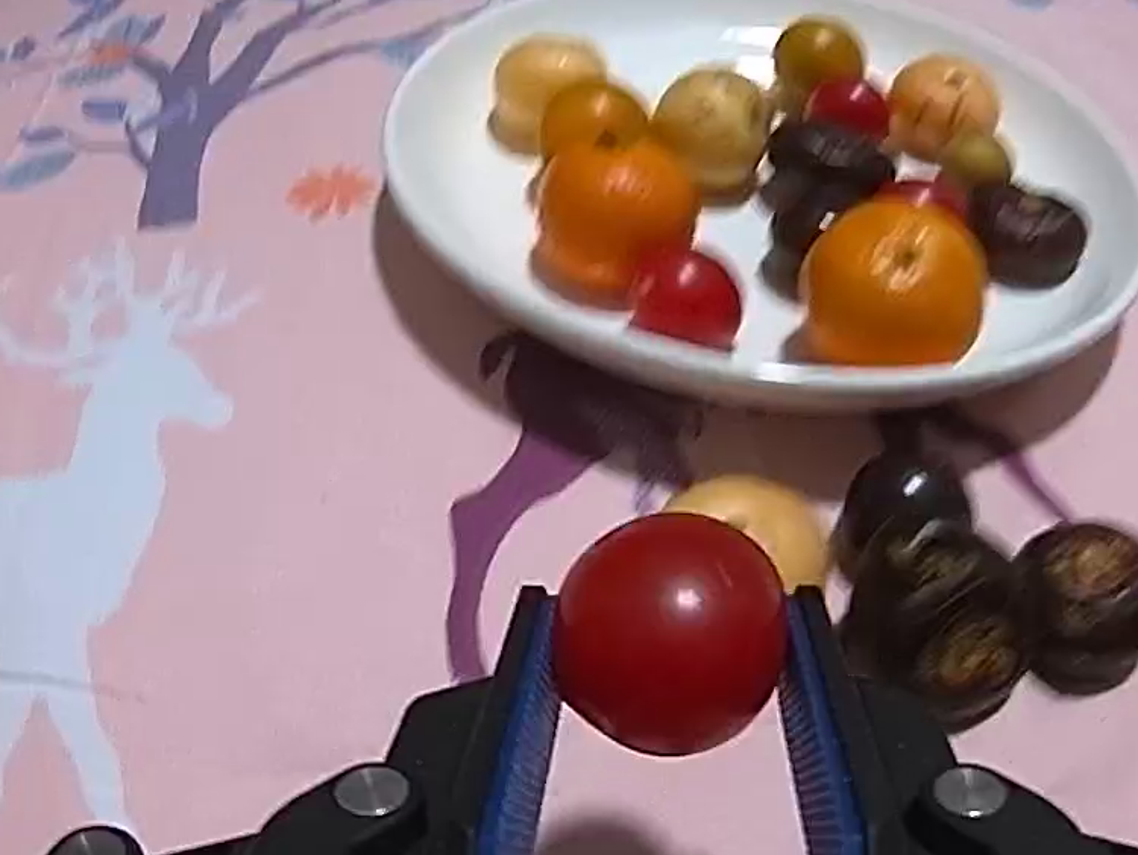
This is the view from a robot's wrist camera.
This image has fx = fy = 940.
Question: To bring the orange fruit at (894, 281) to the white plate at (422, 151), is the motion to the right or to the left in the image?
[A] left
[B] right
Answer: [A] left

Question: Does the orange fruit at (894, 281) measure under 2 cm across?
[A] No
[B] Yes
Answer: [A] No

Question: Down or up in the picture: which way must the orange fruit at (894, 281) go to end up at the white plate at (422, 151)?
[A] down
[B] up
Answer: [B] up

